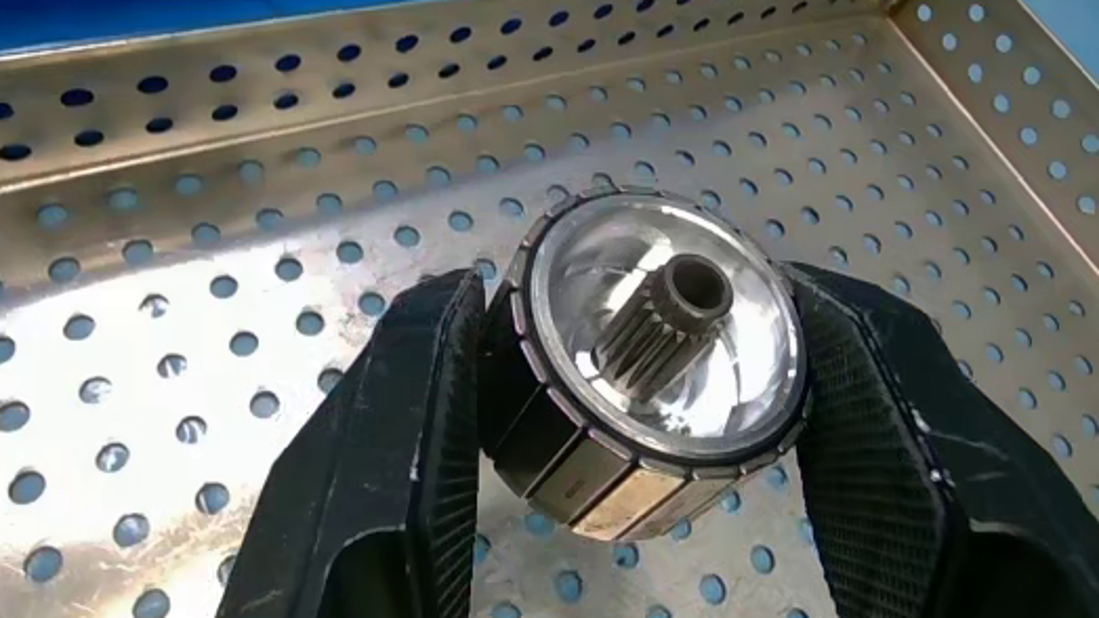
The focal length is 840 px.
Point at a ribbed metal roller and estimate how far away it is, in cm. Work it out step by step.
Location: (644, 371)
Opposite edges: (636, 538), (653, 192)
Span in pixels = √((653 - 636)² + (538 - 192)²) = 346 px
True span ≈ 3.7 cm
Distance = focal length × true span / span in pixels = 840 × 3.7 / 346 = 9.0 cm
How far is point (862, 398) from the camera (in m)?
0.073
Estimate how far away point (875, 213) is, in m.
0.261
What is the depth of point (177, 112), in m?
0.192
